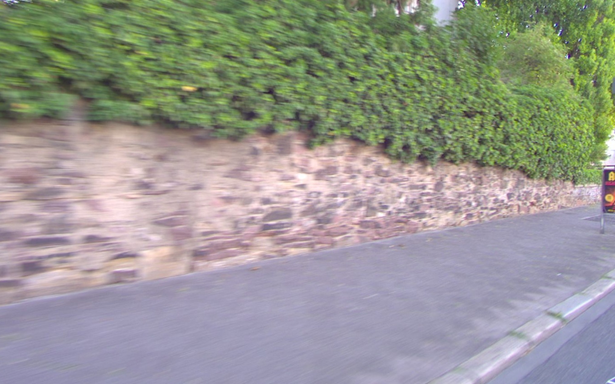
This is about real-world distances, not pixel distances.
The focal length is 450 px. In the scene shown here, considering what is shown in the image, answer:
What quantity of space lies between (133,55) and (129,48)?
9 cm

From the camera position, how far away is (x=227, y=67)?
479 cm

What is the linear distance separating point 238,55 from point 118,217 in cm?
213

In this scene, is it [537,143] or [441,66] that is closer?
[441,66]

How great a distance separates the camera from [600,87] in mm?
25470

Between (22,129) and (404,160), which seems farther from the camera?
(404,160)

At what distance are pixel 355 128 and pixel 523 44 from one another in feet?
32.7

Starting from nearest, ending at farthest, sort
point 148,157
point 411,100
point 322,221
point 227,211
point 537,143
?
point 148,157, point 227,211, point 322,221, point 411,100, point 537,143

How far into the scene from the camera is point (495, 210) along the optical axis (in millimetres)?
10486

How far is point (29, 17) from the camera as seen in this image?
3286 mm

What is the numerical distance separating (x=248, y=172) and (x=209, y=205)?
0.67 meters

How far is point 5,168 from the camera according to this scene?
3550 mm

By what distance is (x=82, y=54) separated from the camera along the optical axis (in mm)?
3760

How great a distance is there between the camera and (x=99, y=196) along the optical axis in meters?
4.16

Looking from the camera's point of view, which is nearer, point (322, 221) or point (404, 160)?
point (322, 221)

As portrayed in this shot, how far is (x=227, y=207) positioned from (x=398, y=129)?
3.19 meters

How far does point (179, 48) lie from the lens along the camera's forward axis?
176 inches

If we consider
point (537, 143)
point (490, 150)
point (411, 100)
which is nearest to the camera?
point (411, 100)

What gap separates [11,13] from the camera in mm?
3203

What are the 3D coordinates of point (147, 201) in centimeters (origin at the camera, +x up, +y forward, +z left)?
(-10, 450, 164)

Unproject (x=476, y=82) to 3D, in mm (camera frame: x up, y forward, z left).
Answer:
(1961, 8597, -3107)

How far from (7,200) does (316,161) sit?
12.6ft

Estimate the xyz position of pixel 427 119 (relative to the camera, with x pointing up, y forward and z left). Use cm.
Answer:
(118, 767, -198)
